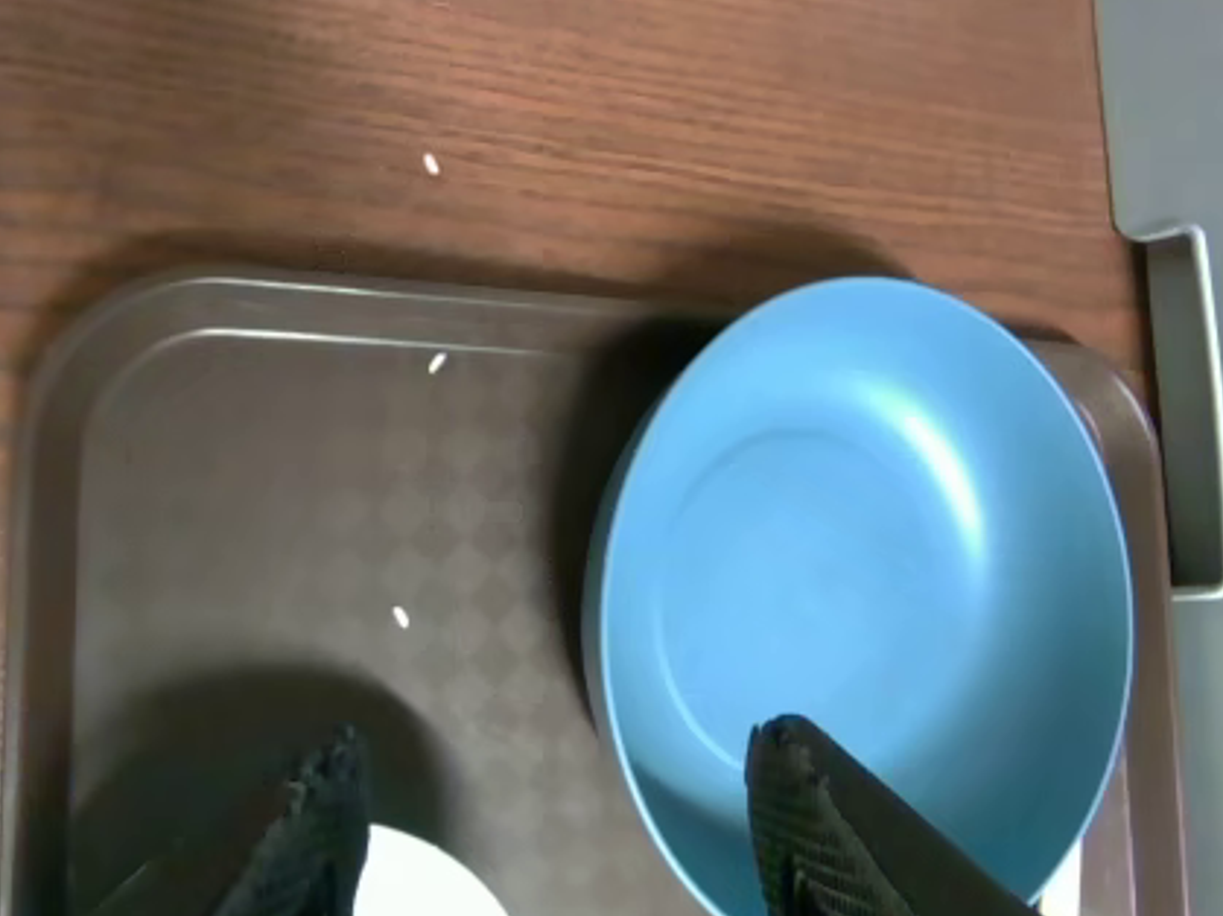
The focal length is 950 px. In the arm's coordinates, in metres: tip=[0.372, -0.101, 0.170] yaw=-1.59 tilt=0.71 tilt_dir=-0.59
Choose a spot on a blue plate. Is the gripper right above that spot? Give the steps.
Blue plate: at (856, 576)
Spot straight below the gripper: (269, 631)
Gap right in the image ≈ 0.197 m
Gap up in the image ≈ 0.015 m
Image right, in the arm's axes = (cos(yaw), sin(yaw)) = (cos(-1.59), sin(-1.59)) = (-0.019, -1.000)
Image up, in the arm's axes = (-sin(yaw), cos(yaw)) = (1.000, -0.019)
Move = gap right × image right + gap up × image up = 0.197 × (-0.019, -1.000) + 0.015 × (1.000, -0.019) = (0.011, -0.197) m
New position = tip + move = (0.372, -0.101) + (0.011, -0.197) = (0.383, -0.298) m
Distance to move = √(0.011² + (-0.197)²) = 0.197 m
Lined up (within 0.02 m)? 0.197 ≥ 0.02, so no
